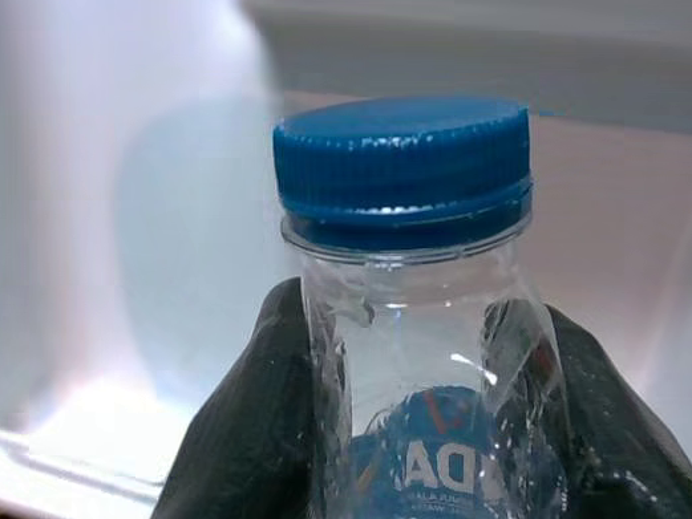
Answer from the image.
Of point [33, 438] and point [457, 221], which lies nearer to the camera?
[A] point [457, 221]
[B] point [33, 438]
A

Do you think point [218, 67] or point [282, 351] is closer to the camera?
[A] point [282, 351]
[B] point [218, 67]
A

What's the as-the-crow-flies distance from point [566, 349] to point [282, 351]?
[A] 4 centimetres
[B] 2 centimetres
A

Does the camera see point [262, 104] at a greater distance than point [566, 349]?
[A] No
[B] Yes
B

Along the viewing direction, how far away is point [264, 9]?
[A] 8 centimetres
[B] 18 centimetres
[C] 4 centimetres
B

